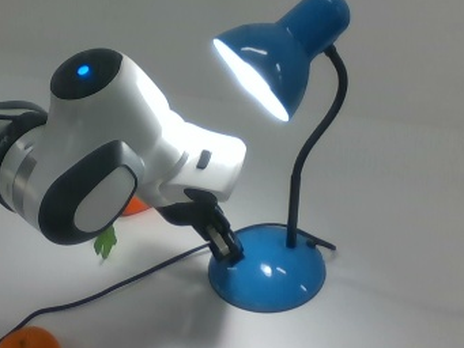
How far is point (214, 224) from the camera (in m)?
0.883
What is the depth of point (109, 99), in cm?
72.5
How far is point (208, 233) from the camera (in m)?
0.890
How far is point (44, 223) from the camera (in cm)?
73.8
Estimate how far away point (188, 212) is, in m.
0.861
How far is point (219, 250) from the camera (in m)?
0.888
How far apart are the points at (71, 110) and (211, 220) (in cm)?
23.7
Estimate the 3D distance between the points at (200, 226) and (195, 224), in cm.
0.7
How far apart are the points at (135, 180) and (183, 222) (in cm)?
13.6
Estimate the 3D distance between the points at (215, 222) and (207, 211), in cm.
2.2
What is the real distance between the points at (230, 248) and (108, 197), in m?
0.201
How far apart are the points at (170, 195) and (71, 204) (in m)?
0.129
